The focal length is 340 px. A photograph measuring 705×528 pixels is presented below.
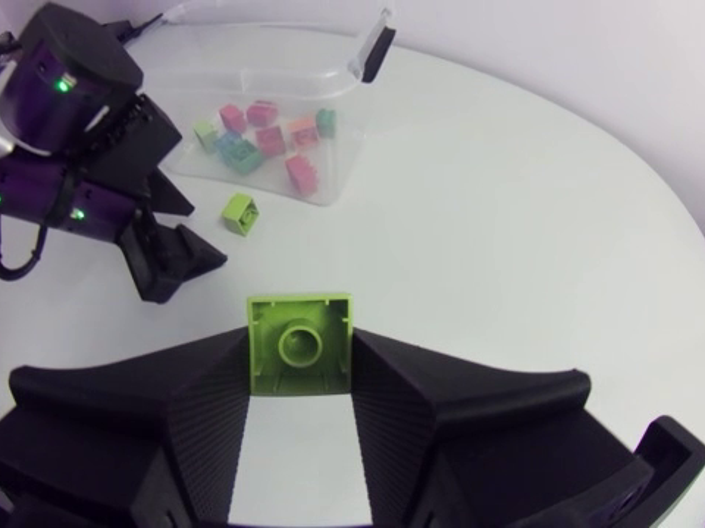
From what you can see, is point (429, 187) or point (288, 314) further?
point (429, 187)

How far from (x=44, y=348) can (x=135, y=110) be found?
0.346 m

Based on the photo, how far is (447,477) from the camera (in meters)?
0.038

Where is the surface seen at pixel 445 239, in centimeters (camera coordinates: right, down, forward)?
(9.6, -2.4, 33.2)

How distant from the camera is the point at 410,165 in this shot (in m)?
0.377

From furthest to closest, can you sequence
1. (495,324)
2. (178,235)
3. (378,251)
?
(378,251), (495,324), (178,235)

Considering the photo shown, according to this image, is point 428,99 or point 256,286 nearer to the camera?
point 256,286

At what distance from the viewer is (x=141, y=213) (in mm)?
184

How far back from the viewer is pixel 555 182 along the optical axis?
0.368 metres

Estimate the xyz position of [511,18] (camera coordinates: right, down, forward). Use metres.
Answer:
(0.268, -0.373, 0.374)

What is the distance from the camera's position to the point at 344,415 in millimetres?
259

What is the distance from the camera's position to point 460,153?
0.386 metres

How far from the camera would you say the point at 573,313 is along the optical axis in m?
0.293

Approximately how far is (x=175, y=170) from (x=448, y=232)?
1.113 feet

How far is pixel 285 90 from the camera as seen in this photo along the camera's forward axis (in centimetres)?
19.1

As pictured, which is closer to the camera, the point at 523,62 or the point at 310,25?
the point at 523,62

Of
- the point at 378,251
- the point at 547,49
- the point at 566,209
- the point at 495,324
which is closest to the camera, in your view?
the point at 495,324

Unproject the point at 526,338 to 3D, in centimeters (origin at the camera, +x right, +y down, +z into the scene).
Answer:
(16.8, 7.1, 28.5)

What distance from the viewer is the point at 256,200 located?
14.09 inches

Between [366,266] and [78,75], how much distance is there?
0.277 metres

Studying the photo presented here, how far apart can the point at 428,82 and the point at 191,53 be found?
0.350 meters

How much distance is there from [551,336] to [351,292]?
0.206 m

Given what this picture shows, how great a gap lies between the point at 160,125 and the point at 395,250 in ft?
0.777
